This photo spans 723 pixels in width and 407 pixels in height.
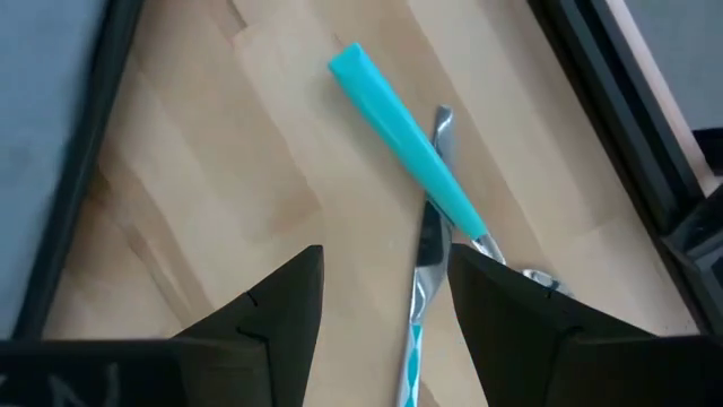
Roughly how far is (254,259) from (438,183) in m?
0.102

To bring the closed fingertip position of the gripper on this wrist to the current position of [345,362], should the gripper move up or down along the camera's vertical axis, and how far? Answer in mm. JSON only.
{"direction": "down", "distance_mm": 68}

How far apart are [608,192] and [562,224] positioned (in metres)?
0.030

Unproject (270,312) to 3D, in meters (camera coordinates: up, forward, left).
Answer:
(-0.020, 0.067, 0.016)

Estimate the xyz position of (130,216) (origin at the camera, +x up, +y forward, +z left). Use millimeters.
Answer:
(-8, 189, 119)

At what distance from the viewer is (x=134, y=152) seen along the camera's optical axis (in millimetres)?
187

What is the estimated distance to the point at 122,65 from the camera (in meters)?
0.172

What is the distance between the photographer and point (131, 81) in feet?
0.606

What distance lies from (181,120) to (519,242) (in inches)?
7.38

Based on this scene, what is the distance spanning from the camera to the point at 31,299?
0.170 meters

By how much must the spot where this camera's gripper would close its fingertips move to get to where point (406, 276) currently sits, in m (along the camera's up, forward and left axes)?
(-0.021, 0.086, -0.014)

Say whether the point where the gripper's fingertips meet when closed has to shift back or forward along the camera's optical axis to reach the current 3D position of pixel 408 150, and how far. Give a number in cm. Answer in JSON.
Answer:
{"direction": "forward", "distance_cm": 7.1}

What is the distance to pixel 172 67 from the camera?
7.28 inches

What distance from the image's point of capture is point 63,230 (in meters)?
0.170

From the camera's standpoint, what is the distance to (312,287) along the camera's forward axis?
0.089m

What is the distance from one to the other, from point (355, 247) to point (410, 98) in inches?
3.22

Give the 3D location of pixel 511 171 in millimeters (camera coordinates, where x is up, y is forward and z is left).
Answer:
(16, 193, -80)

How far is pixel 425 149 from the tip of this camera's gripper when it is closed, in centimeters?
8.6

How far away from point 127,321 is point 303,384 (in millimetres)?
157

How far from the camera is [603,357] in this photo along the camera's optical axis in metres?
0.048

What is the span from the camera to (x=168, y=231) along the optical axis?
0.190m

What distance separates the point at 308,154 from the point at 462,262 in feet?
0.382
